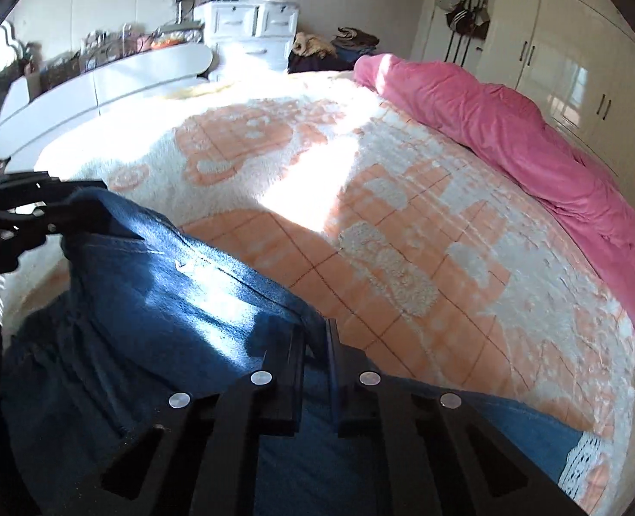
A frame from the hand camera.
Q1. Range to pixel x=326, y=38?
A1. 1595mm.

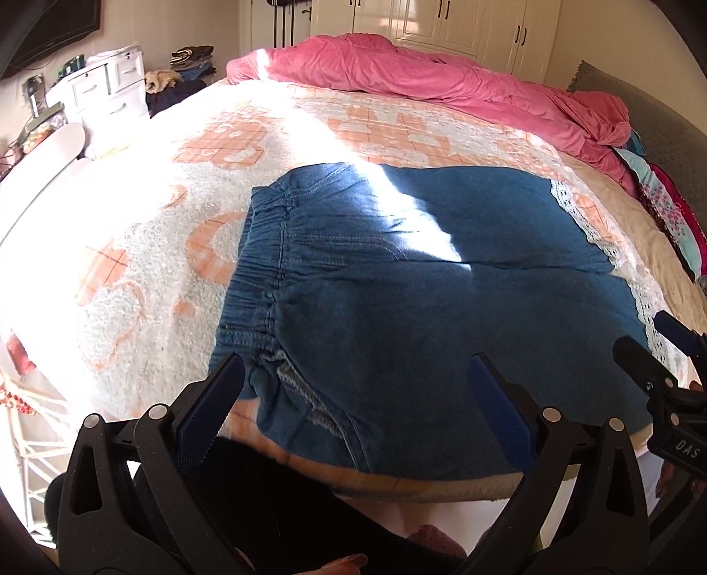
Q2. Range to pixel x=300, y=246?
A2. 208mm.

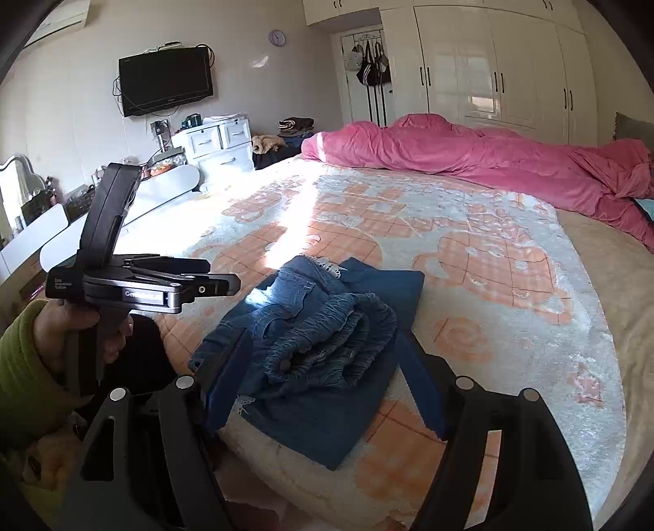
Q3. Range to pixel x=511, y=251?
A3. 343mm.

